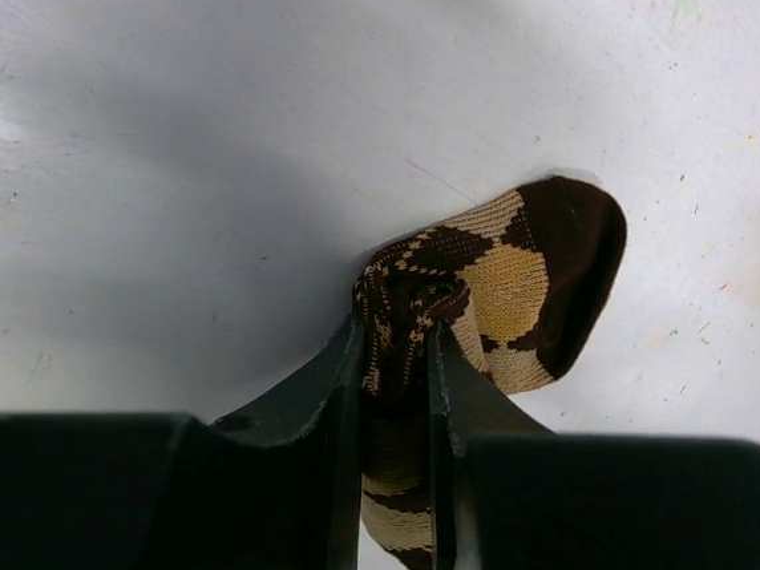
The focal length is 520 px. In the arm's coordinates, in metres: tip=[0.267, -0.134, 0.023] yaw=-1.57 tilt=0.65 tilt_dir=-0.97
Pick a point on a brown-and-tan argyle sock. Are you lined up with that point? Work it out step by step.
Brown-and-tan argyle sock: pixel (518, 270)
Where the gripper would land, going straight down: (374, 298)
Gap right in the picture ≈ 0.041 m
Gap up in the picture ≈ 0.007 m
Picture right, in the arm's axes = (cos(yaw), sin(yaw)) = (cos(-1.57), sin(-1.57)) = (0.001, -1.000)
Picture up, in the arm's axes = (-sin(yaw), cos(yaw)) = (1.000, 0.001)
Move = gap right × picture right + gap up × picture up = 0.041 × (0.001, -1.000) + 0.007 × (1.000, 0.001) = (0.007, -0.041) m
New position = tip + move = (0.267, -0.134) + (0.007, -0.041) = (0.274, -0.175) m
Distance to move = √(0.007² + (-0.041)²) = 0.042 m
Lined up (within 0.02 m)? 0.042 ≥ 0.02, so no
